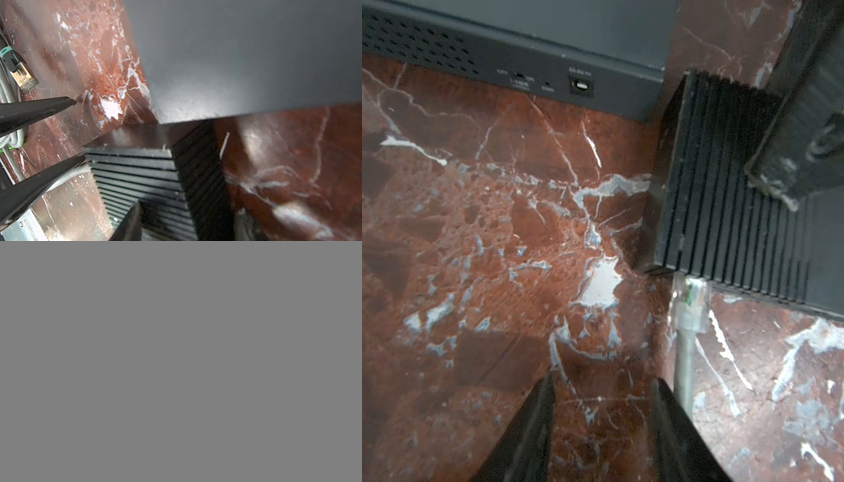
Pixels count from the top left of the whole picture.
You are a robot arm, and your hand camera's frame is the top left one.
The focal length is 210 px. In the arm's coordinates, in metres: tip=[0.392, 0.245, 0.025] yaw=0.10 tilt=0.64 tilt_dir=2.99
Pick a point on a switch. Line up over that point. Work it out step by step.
Switch: pixel (141, 166)
Going straight down, the gripper lands at: (183, 215)
Gap right in the image ≈ -0.014 m
Gap up in the image ≈ 0.025 m
Image right, in the arm's axes = (cos(yaw), sin(yaw)) = (cos(0.10), sin(0.10)) = (0.995, 0.100)
Image up, in the arm's axes = (-sin(yaw), cos(yaw)) = (-0.100, 0.995)
Move = gap right × image right + gap up × image up = -0.014 × (0.995, 0.100) + 0.025 × (-0.100, 0.995) = (-0.016, 0.023) m
New position = tip + move = (0.392, 0.245) + (-0.016, 0.023) = (0.376, 0.268) m
Length of the move = √((-0.016)² + 0.023²) = 0.028 m
Lined up already (within 0.02 m)? 0.028 ≥ 0.02, so no
